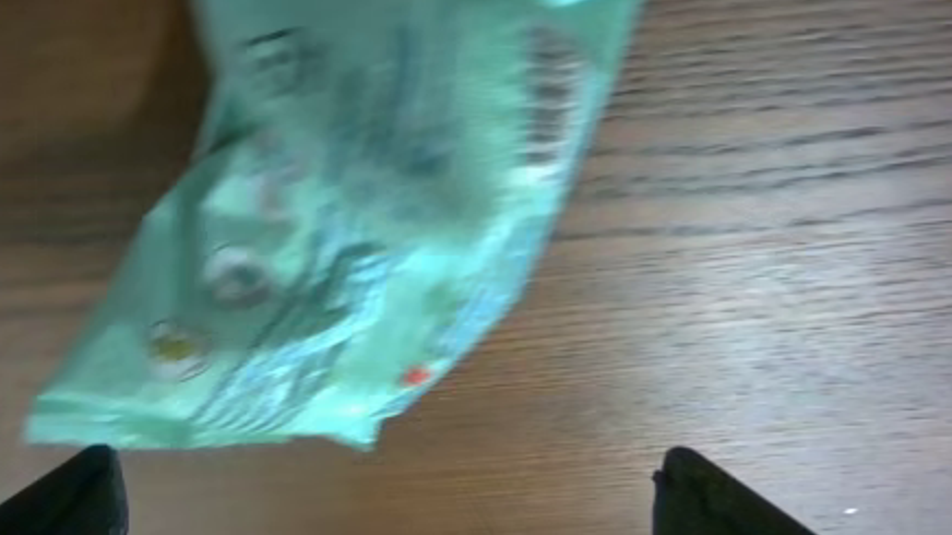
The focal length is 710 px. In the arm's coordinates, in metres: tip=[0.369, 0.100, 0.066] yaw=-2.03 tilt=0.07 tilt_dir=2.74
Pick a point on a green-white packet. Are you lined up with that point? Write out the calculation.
Green-white packet: pixel (418, 22)
Spot straight below the gripper: (380, 316)
Error right in the image ≈ 0.006 m
Error up in the image ≈ 0.050 m
Image right, in the arm's axes = (cos(yaw), sin(yaw)) = (cos(-2.03), sin(-2.03)) = (-0.443, -0.896)
Image up, in the arm's axes = (-sin(yaw), cos(yaw)) = (0.896, -0.443)
Move = error right * image right + error up * image up = 0.006 * (-0.443, -0.896) + 0.050 * (0.896, -0.443) = (0.042, -0.028) m
Target = tip + move = (0.369, 0.100) + (0.042, -0.028) = (0.411, 0.072) m
Length of the move = sqrt(0.042^2 + (-0.028)^2) = 0.050 m
Lined up (within 0.02 m)? 0.050 >= 0.02, so no
